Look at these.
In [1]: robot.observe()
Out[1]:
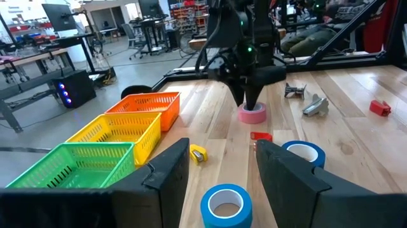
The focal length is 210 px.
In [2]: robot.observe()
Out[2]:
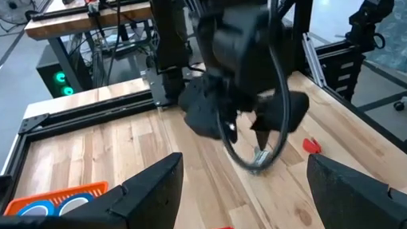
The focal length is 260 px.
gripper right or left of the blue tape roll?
right
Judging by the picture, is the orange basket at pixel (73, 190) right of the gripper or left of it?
left
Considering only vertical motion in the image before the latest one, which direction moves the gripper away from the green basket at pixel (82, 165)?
up
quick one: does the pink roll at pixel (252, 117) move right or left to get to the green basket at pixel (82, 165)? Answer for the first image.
left
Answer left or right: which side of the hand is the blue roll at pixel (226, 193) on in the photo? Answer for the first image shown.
right
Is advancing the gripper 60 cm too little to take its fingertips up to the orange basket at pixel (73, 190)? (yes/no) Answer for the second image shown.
no
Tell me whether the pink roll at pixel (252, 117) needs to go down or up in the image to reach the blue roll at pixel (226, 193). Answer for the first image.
down
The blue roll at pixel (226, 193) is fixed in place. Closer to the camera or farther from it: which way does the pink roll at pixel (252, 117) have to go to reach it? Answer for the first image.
closer
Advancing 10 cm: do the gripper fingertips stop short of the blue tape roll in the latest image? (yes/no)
yes
